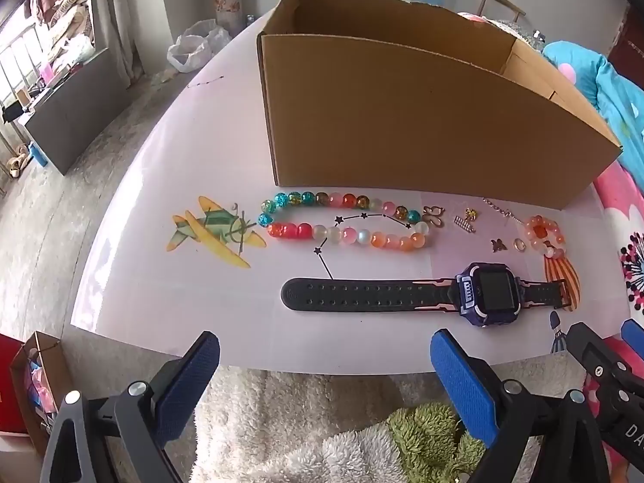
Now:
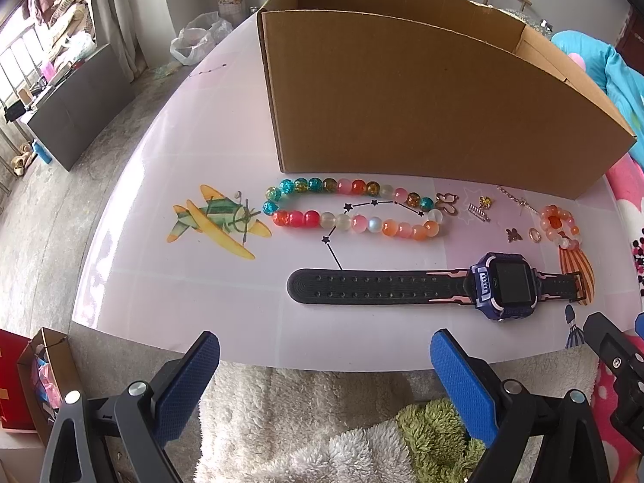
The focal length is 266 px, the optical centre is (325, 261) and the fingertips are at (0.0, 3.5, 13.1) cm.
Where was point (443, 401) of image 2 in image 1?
[432, 405]
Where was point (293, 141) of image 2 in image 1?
[287, 158]
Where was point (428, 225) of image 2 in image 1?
[415, 237]
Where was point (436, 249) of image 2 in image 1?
[422, 259]
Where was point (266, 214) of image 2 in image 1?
[261, 226]
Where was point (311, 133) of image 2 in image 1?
[302, 149]
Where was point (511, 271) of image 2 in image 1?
[494, 280]
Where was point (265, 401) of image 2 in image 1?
[260, 404]
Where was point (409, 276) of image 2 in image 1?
[396, 285]
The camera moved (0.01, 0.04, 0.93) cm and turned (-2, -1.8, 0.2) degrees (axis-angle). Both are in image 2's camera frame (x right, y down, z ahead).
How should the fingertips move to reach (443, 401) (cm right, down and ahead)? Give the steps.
Same point in image 1: (432, 405)
Lens distortion: too large to triangulate
Depth by eye: about 15.4 cm
Right of the camera: about 8.2 cm
Down from the camera: about 9.8 cm
From the fingertips = (right, down, depth) - fingertips = (8.2, 9.8, 15.4) - (0.0, 3.5, 13.1) = (8.2, 6.3, 2.3) cm
Would the fingertips close on that exact spot? no
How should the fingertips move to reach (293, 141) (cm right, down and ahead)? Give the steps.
Same point in image 1: (287, 158)
Lens distortion: small
Without the rotation = (287, 158) rotated by (2, 1.8, -0.2) degrees = (295, 148)
Shift in y = 148 - 141 = 7 px, too small to triangulate
Depth by eye: about 14.4 cm
Right of the camera: about -1.9 cm
Down from the camera: about -7.0 cm
From the fingertips = (right, down, depth) - fingertips = (-1.9, -7.0, 14.4) - (0.0, 3.5, 13.1) = (-1.9, -10.5, 1.3) cm
Would the fingertips close on that exact spot? no
